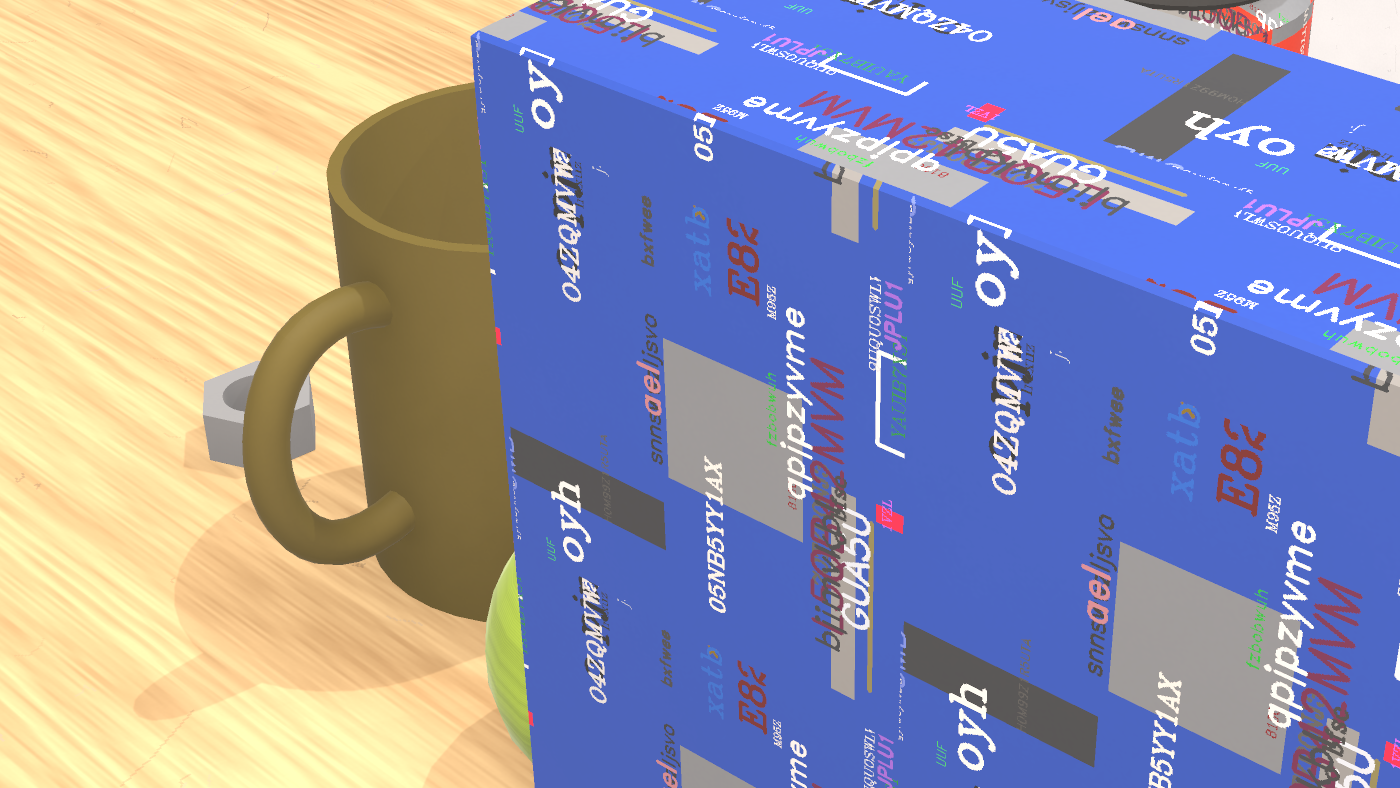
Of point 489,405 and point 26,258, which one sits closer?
point 489,405

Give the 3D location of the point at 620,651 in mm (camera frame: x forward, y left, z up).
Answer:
(381, 12, -39)

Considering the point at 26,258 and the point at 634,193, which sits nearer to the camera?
the point at 634,193

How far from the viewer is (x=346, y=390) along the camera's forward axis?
2.106ft

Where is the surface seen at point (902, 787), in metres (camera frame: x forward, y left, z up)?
(0.350, -0.028, -0.054)

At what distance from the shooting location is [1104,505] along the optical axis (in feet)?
0.985

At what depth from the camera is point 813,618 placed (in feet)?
1.138

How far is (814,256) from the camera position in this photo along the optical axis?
1.032 feet

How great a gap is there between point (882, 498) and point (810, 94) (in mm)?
53

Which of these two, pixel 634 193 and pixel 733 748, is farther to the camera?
pixel 733 748

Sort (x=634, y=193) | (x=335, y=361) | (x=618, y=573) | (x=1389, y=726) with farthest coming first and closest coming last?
(x=335, y=361) > (x=618, y=573) > (x=634, y=193) > (x=1389, y=726)

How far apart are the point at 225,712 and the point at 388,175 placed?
4.88 inches

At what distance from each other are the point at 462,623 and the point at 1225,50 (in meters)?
0.280

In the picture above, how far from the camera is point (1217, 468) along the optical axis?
0.286 metres

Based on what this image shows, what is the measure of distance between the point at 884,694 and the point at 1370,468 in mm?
92

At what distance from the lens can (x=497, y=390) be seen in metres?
0.527

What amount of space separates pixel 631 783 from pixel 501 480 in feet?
0.502

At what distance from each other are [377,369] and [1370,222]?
0.288 metres

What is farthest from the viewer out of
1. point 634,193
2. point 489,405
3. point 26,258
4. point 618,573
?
point 26,258

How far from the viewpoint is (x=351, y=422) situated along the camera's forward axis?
63.0 cm

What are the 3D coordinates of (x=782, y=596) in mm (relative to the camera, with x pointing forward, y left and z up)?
(349, -11, -28)

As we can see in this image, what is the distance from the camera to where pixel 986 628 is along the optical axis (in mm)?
324

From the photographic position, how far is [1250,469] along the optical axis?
11.12 inches
